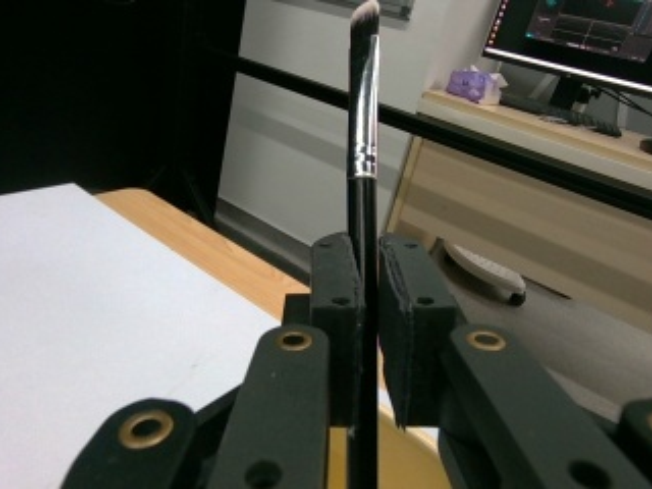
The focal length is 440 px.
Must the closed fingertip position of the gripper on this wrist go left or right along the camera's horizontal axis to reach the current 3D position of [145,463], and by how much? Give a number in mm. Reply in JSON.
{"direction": "left", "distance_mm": 30}

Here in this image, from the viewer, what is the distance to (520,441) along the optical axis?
0.161 feet

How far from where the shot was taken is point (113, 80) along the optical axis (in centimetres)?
125.0

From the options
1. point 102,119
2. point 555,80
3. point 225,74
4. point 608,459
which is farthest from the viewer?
point 555,80

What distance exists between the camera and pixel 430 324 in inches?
2.90

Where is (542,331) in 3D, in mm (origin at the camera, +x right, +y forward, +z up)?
(834, 1694, -333)

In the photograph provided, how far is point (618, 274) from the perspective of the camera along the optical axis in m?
1.158

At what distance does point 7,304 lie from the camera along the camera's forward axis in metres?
0.366

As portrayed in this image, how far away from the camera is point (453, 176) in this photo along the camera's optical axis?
4.419ft

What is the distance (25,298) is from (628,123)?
6.466 feet

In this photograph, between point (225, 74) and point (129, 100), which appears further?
point (225, 74)

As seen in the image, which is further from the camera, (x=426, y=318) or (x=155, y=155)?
(x=155, y=155)

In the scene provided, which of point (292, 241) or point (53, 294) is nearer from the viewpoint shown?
point (53, 294)

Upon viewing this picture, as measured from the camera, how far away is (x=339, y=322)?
0.074 meters

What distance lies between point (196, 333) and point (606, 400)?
1.509 meters

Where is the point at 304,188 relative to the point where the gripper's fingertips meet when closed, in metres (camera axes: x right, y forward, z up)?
(-0.090, 1.561, 0.218)

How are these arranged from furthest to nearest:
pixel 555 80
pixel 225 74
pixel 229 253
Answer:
pixel 555 80
pixel 225 74
pixel 229 253

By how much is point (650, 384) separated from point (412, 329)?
74.98 inches

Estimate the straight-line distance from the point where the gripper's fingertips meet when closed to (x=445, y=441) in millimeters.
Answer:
48

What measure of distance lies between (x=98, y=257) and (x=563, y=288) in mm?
1227

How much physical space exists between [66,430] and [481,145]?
0.913 meters

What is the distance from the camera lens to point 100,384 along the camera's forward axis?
317 mm

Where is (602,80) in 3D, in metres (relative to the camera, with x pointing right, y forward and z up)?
(0.864, 1.372, 0.514)

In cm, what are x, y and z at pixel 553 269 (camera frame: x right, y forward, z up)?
(65.0, 126.0, -7.3)

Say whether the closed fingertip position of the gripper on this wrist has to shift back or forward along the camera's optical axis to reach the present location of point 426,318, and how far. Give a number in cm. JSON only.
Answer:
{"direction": "back", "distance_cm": 3.9}

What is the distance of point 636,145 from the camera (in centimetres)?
119.2

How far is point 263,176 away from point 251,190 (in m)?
0.100
